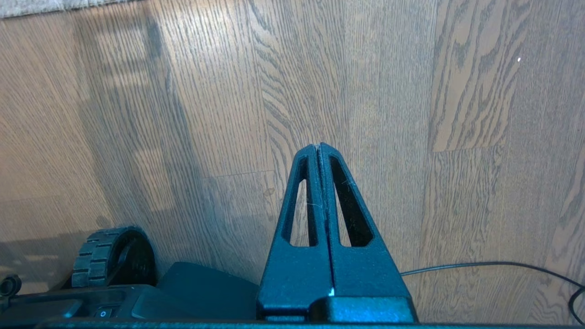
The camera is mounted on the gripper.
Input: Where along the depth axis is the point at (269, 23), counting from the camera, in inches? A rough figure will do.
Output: Approximately 16 inches.
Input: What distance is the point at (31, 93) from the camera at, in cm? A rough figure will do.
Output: Looks like 44 centimeters.
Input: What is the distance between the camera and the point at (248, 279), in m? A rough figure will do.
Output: 0.59 meters.
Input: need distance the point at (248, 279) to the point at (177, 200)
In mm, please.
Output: About 215 millimeters, straight-line.
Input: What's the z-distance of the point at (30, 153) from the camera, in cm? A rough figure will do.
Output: Maybe 48 centimeters.
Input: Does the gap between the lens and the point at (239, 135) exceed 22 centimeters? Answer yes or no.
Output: yes
